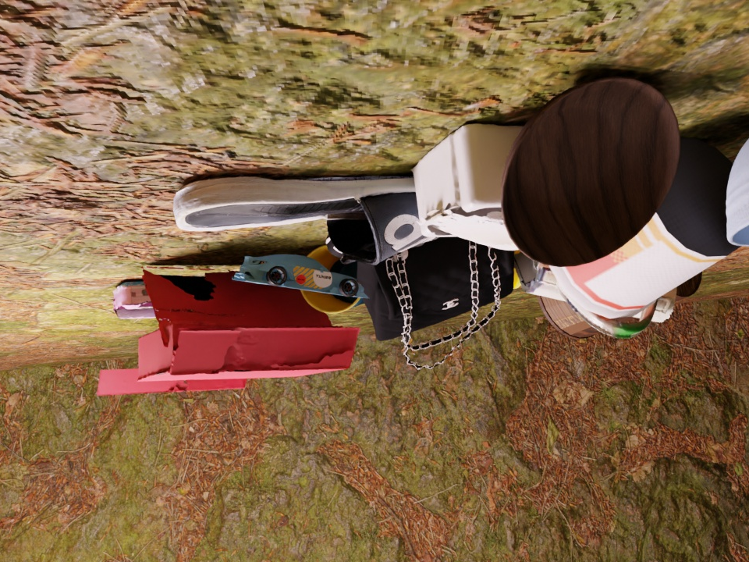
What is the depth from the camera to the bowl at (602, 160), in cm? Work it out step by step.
Edge pixels: (592, 81), (592, 261)
Physical size across the line of sight ≈ 10.8 cm
Size in the image = 261 - 81 = 180 px
Focal length ≈ 720 px
Depth = focal length * physical size / size in the image = 720 * 10.8 / 180 = 43.2 cm
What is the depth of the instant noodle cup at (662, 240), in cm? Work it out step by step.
Edge pixels: (577, 307), (728, 158)
Physical size across the line of sight ≈ 16.9 cm
Size in the image = sqrt((728 - 577)^2 + (307 - 158)^2) = 212 px
Depth = focal length * physical size / size in the image = 720 * 16.9 / 212 = 57.4 cm
